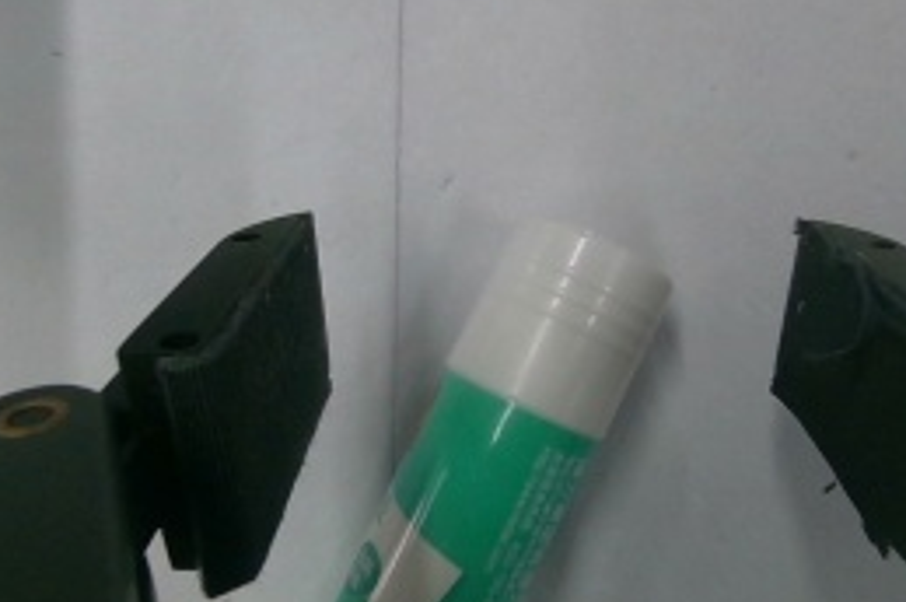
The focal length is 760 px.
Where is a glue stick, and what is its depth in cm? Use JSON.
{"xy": [480, 516], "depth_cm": 10.3}
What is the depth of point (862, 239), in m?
0.099
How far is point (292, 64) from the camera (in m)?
0.132
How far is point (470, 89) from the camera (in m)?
0.130
